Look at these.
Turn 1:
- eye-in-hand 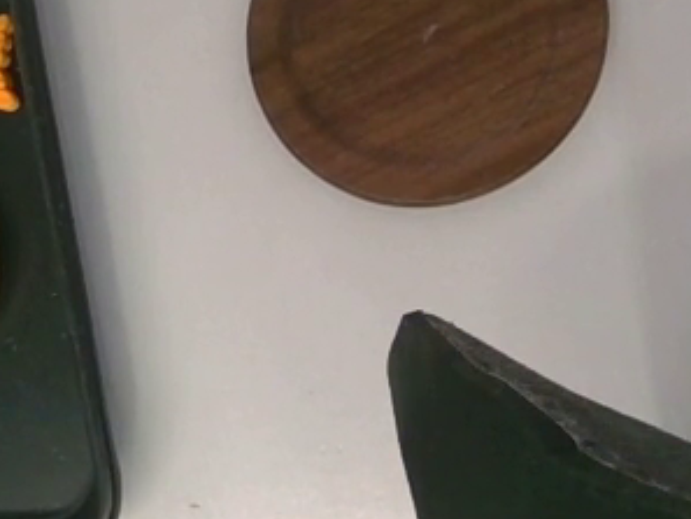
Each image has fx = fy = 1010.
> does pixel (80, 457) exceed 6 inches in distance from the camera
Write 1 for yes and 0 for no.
1
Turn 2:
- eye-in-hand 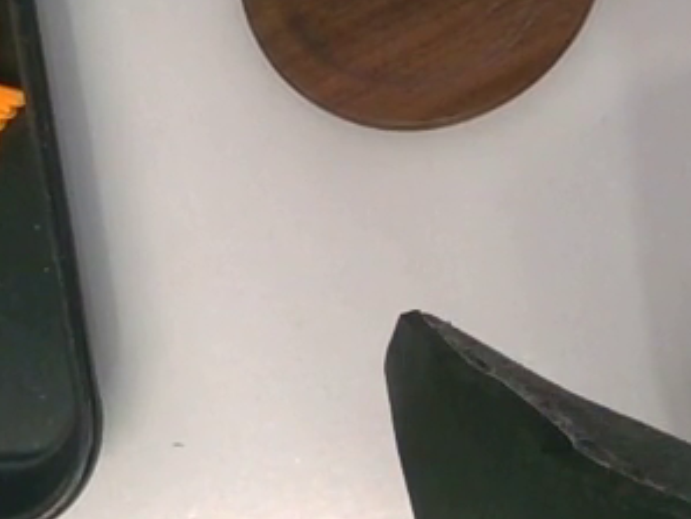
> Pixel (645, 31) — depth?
Looks like 10.1 inches.
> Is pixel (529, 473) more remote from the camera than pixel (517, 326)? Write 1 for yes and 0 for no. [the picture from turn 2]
0
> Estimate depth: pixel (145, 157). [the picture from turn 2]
Pixel (145, 157) sits about 11.0 inches away.
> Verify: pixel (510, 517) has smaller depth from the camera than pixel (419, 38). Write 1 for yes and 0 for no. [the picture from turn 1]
1
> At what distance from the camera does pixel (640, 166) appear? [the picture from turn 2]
Pixel (640, 166) sits about 10.3 inches away.
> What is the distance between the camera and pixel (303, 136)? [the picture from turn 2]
Looks like 10.7 inches.
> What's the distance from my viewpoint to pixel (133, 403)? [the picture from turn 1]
Somewhere near 11.8 inches.
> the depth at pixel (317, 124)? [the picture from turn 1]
Pixel (317, 124) sits about 10.7 inches away.
